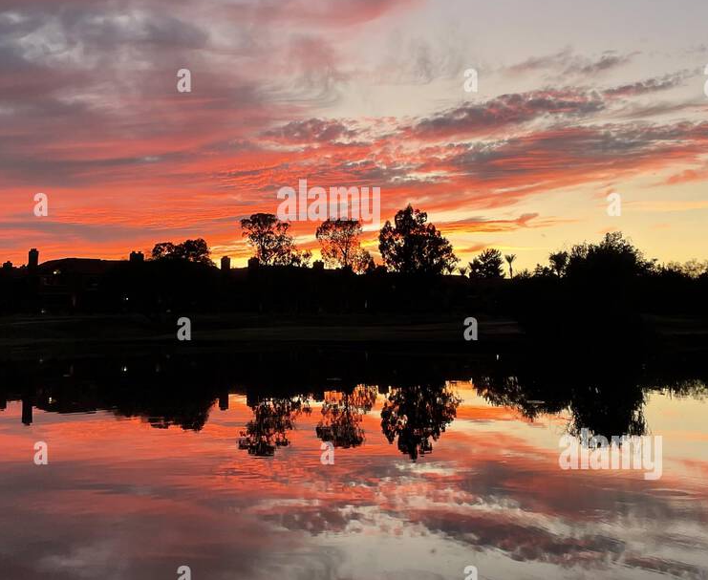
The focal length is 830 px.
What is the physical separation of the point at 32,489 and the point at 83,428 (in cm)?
851

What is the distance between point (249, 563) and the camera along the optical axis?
1227 cm

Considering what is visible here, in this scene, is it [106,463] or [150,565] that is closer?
[150,565]

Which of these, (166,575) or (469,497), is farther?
(469,497)

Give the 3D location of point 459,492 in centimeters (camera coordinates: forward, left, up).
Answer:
(1716, -213, -413)

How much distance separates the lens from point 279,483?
58.4 feet

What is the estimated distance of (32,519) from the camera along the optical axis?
1476cm

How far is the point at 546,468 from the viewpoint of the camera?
64.2 feet

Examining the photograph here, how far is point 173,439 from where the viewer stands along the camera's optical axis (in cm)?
2348

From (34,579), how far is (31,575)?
7.5 inches

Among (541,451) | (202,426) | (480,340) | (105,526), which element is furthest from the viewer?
(480,340)

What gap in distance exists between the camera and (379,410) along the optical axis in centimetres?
3041

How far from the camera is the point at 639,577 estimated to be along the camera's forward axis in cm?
1178

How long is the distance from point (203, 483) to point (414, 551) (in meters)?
6.28

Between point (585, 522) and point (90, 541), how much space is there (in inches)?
329

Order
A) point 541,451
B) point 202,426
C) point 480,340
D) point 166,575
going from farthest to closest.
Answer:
point 480,340
point 202,426
point 541,451
point 166,575

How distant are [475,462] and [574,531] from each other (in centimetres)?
627

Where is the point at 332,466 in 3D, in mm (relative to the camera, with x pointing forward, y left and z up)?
(19663, 530, -4156)

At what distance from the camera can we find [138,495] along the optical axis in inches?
657

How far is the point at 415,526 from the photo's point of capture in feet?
47.2

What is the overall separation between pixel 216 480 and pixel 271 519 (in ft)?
11.5

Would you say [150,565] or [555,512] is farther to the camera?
[555,512]

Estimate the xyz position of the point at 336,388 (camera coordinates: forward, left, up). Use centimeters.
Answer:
(3771, 80, -446)
